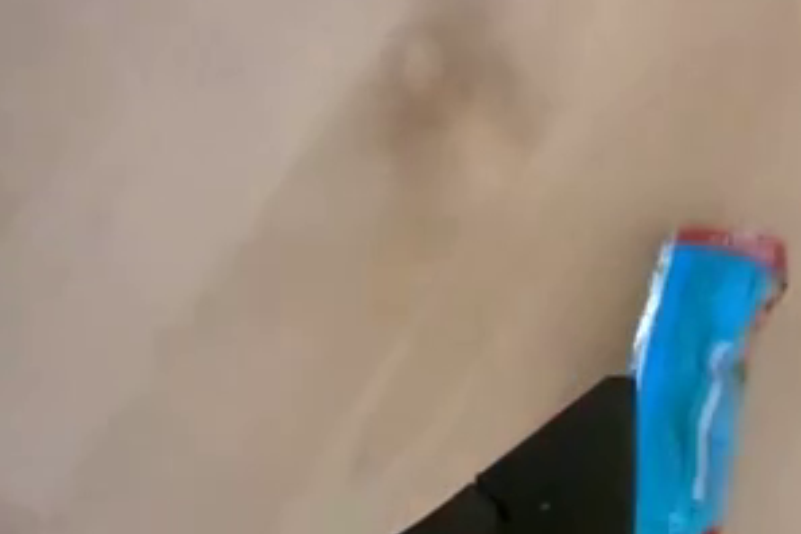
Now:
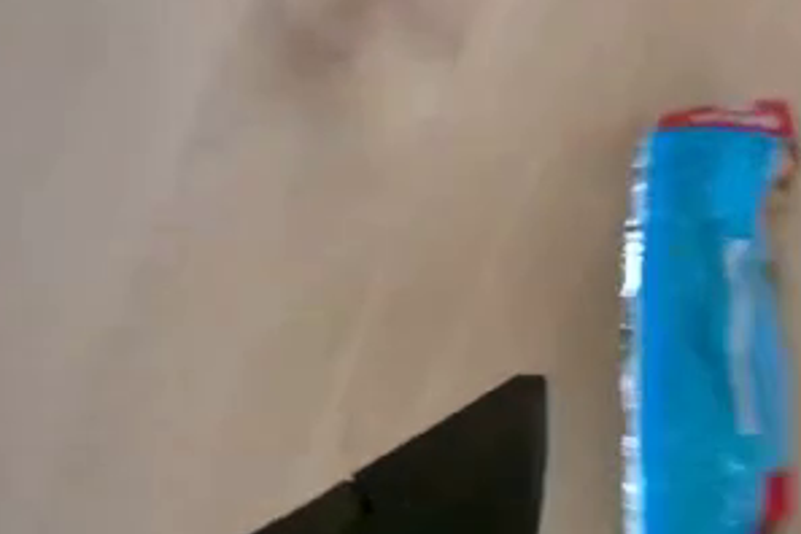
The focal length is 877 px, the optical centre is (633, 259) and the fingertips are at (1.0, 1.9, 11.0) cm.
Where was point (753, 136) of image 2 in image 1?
[753, 264]
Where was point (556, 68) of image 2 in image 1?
[609, 172]
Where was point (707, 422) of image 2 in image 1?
[672, 482]
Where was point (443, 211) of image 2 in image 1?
[491, 271]
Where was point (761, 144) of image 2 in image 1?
[758, 272]
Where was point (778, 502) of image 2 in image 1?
out of view
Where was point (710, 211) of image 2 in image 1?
[709, 318]
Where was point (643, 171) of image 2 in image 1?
[662, 270]
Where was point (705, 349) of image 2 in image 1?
[680, 424]
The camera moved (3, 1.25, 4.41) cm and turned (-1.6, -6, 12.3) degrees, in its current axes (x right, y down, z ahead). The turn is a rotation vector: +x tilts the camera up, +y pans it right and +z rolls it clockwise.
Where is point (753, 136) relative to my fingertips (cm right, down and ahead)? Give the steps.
Same point in image 1: (753, 264)
Lens distortion: small
With the camera's turn undone = (753, 264) rotated by (1.6, 6, -12.3) degrees = (843, 203)
Shift in x = 843 - 753 = 90 px
Pixels from centre = 843 - 633 = 210 px
Depth = (focal length * move right - pixels from centre * move ahead) / shift = (877 * 3 - 210 * 4.41) / 90 = (2631 - 926.1) / 90 = 1704.9 / 90 = 18.9 cm
Right of the camera = (x - centre x) * depth / focal length = (753 - 633) * 18.9 / 877 = 2.6 cm
Down from the camera = (y - centre y) * depth / focal length = (136 - 259) * 18.9 / 877 = -2.7 cm
Offset = (right, down, depth) - fingertips = (2.6, -2.7, 18.9) - (1.0, 1.9, 11.0) = (1.6, -4.6, 7.9) cm
Between the fingers? no
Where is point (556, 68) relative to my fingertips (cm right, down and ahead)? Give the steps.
Same point in image 1: (609, 172)
Lens distortion: small
With the camera's turn undone = (609, 172) rotated by (1.6, 6, -12.3) degrees = (680, 145)
Shift in x = 680 - 556 = 124 px
Pixels from centre = 680 - 633 = 47 px
Depth = (focal length * move right - pixels from centre * move ahead) / shift = (877 * 3 - 47 * 4.41) / 124 = (2631 - 207.27) / 124 = 2423.73 / 124 = 19.5 cm
Right of the camera = (x - centre x) * depth / focal length = (556 - 633) * 19.5 / 877 = -1.7 cm
Down from the camera = (y - centre y) * depth / focal length = (68 - 259) * 19.5 / 877 = -4.2 cm
Offset = (right, down, depth) - fingertips = (-1.7, -4.2, 19.5) - (1.0, 1.9, 11.0) = (-2.7, -6.1, 8.5) cm
Between the fingers? no
